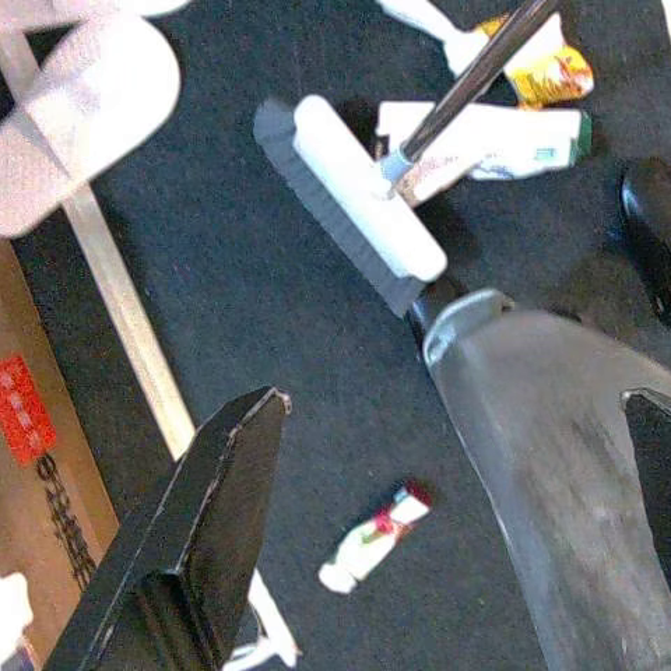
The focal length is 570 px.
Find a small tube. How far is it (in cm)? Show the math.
Location: (371, 538)
Endpoints: (325, 586), (423, 488)
Size in the image = sqrt((423 - 325)^2 + (586 - 488)^2) = 139 px
Physical size: about 16.1 cm
Distance from the camera = focal length * physical size / size in the image = 570 * 16.1 / 139 = 66.0 cm
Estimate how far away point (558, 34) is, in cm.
54.7
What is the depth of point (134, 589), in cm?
6.4
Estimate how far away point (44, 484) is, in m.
0.531
